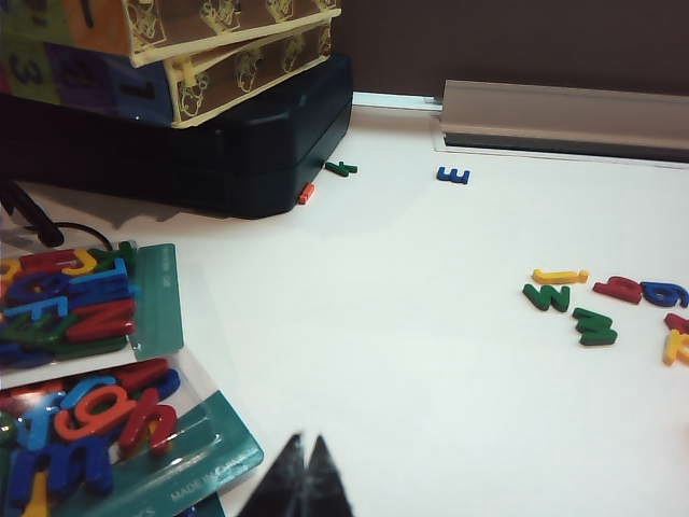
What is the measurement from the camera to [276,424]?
0.254 meters

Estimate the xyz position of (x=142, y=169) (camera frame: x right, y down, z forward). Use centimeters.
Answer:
(-17.9, -7.6, 41.6)

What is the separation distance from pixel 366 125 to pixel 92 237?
14.52 inches

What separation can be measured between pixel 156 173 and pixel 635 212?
1.442 ft

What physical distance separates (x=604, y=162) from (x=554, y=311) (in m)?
0.312

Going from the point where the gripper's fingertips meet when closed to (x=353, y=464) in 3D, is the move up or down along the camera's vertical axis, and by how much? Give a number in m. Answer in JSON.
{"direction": "down", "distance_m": 0.061}

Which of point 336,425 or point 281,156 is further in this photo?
point 281,156

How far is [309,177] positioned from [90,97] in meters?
0.192

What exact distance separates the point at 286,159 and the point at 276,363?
18.8 cm

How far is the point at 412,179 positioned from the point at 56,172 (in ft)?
1.105

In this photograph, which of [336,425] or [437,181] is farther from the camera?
[437,181]

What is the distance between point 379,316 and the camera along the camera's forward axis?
0.328 m

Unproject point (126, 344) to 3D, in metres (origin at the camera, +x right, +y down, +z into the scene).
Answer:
(-0.114, 0.042, 0.247)

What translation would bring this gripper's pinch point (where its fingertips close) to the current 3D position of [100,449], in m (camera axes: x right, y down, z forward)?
(-0.096, 0.041, 0.110)

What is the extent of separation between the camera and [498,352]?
305 millimetres

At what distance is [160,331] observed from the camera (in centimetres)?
25.8

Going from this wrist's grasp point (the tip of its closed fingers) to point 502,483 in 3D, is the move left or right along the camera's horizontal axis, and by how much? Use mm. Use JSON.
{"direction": "right", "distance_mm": 80}

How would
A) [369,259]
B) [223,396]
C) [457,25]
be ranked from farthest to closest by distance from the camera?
[457,25] → [369,259] → [223,396]

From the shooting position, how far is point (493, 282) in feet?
1.197

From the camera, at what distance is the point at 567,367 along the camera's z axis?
0.975ft

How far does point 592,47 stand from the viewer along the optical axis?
0.627m

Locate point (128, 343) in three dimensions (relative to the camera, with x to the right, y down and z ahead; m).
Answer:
(-0.114, 0.042, 0.248)

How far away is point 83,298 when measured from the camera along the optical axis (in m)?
0.268

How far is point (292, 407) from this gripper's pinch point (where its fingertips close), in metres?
0.175

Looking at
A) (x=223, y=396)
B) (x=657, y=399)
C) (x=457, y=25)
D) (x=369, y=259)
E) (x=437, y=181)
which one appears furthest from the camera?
(x=457, y=25)

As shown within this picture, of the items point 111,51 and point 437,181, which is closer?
point 111,51

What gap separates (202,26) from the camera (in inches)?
13.25
